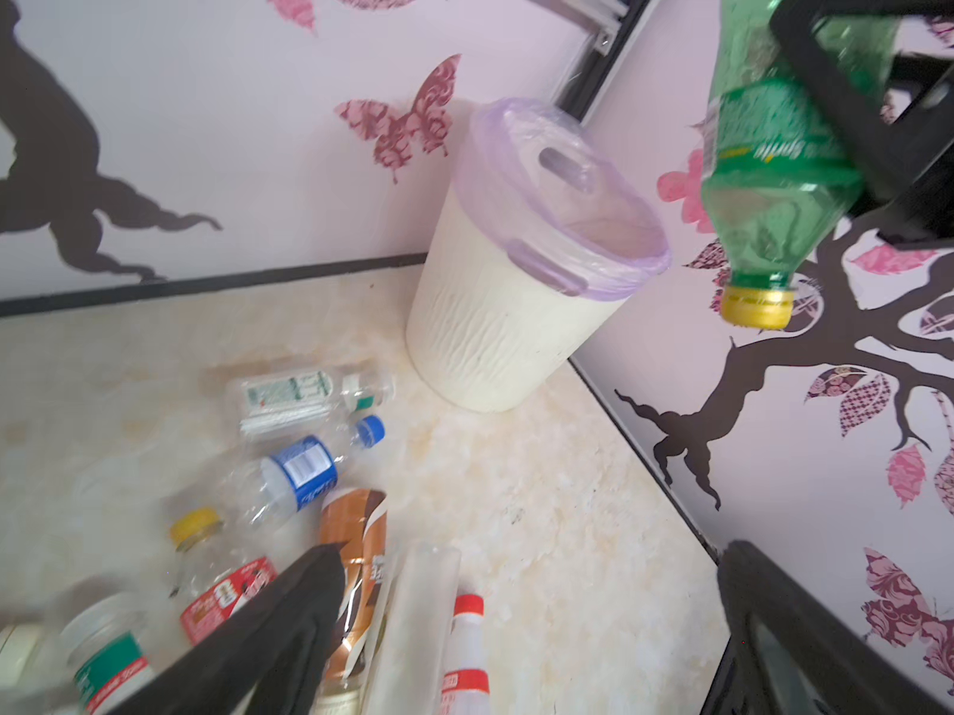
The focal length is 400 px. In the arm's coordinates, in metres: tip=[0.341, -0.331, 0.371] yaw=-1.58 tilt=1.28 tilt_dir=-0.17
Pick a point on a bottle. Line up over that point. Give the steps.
Bottle: pixel (225, 567)
Where the gripper would land: (308, 707)
Error right in the image ≈ -0.092 m
Error up in the image ≈ 0.071 m
Image right, in the arm's axes = (cos(yaw), sin(yaw)) = (cos(-1.58), sin(-1.58)) = (-0.009, -1.000)
Image up, in the arm's axes = (-sin(yaw), cos(yaw)) = (1.000, -0.009)
Move = error right × image right + error up × image up = -0.092 × (-0.009, -1.000) + 0.071 × (1.000, -0.009) = (0.072, 0.091) m
Target = tip + move = (0.341, -0.331) + (0.072, 0.091) = (0.413, -0.240) m
Length of the move = √(0.072² + 0.091²) = 0.116 m
Lined up to begin with (within 0.02 m)? 0.116 ≥ 0.02, so no
